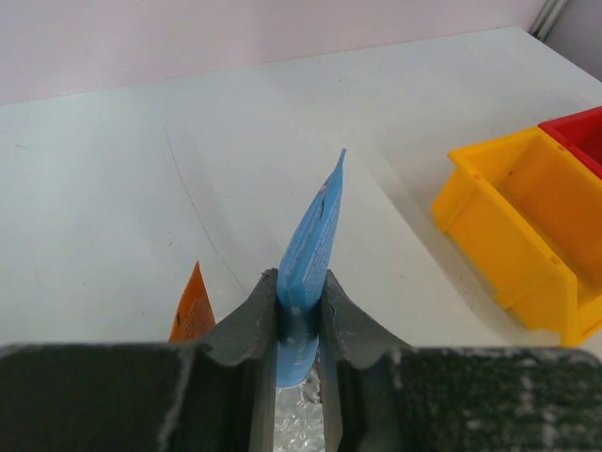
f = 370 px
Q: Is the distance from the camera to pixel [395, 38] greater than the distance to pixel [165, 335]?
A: yep
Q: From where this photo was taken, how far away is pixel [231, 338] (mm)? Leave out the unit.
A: 83
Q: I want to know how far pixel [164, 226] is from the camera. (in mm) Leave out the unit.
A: 338
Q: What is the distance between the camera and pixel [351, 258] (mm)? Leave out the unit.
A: 339
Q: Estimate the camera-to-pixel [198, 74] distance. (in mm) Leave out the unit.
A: 483
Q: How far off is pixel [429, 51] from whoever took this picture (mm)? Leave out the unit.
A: 590
